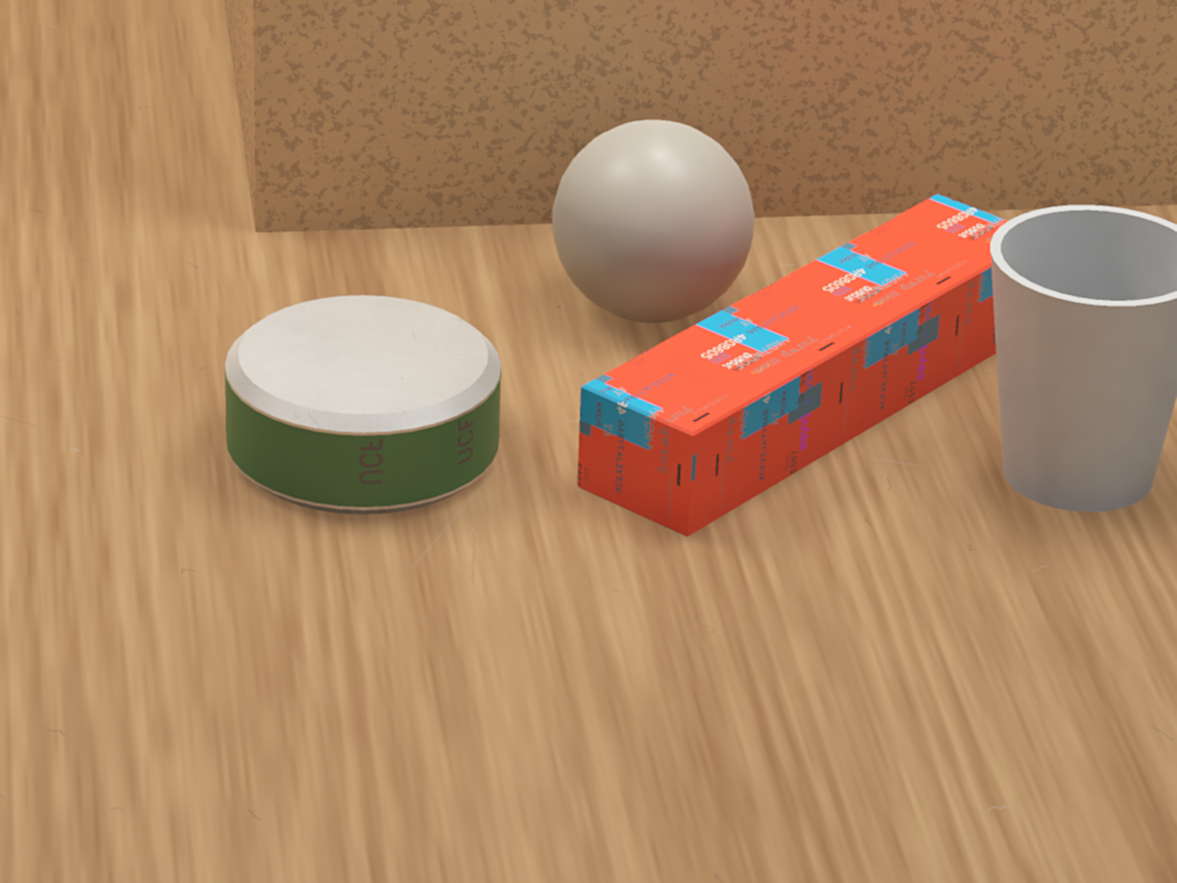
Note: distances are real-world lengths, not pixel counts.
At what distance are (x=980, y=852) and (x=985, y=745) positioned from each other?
0.05 metres

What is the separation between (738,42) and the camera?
1.39 meters

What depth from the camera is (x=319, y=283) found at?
1.37 meters

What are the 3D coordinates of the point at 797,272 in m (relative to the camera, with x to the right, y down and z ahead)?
(0.067, -0.054, 1.306)

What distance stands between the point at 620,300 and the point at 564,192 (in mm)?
40

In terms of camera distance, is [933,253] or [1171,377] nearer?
[1171,377]

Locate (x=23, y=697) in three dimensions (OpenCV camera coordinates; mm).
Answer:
(-159, 72, 1142)

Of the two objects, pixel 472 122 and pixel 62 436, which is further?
pixel 472 122

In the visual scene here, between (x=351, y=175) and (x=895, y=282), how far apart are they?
0.20 m

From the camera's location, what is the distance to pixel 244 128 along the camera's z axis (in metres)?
1.45

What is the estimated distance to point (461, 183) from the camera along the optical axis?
4.593 ft

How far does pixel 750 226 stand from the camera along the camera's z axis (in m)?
1.33

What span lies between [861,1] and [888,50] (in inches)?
0.84

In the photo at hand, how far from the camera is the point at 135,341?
132.7cm

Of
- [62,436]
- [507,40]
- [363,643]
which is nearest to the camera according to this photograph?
[363,643]

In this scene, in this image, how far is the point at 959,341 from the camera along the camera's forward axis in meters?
1.32

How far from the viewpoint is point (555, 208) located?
52.52 inches
